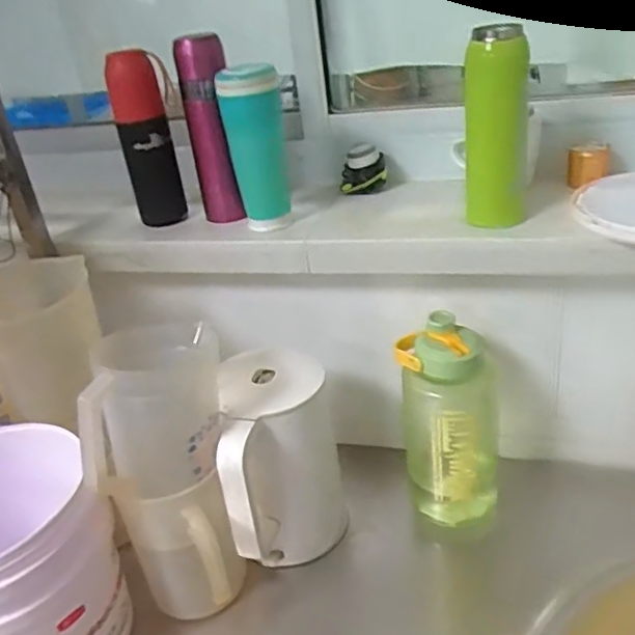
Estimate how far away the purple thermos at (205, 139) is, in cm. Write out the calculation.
Opposite edges: (195, 33), (231, 222)
Actual size parallel to the image plane ≈ 24.8 cm
Apparent size = √((231 − 195)² + (222 − 33)²) = 192 px
Focal length ≈ 650 px
Depth = focal length × actual size / apparent size = 650 × 24.8 / 192 = 84.0 cm
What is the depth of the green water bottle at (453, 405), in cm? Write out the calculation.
Opposite edges: (436, 310), (461, 524)
Actual size parallel to the image plane ≈ 26.3 cm
Apparent size = √((461 − 436)² + (524 − 310)²) = 215 px
Depth = focal length × actual size / apparent size = 650 × 26.3 / 215 = 79.5 cm
